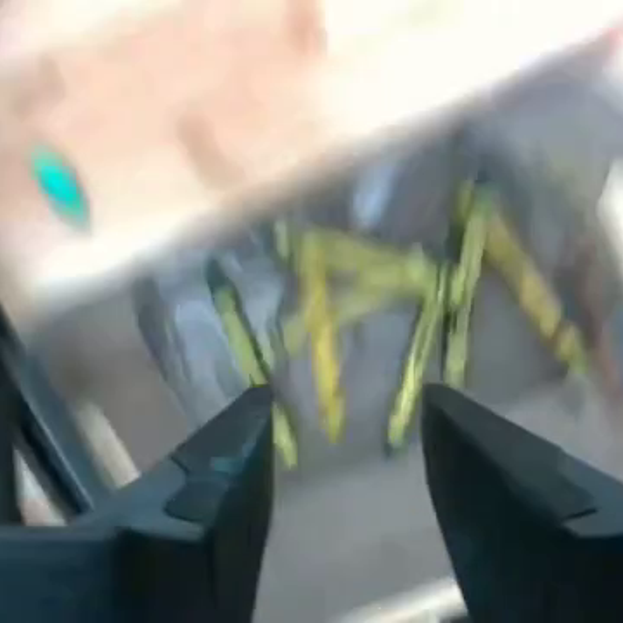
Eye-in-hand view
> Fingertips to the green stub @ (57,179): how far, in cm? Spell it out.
Nineteen centimetres.
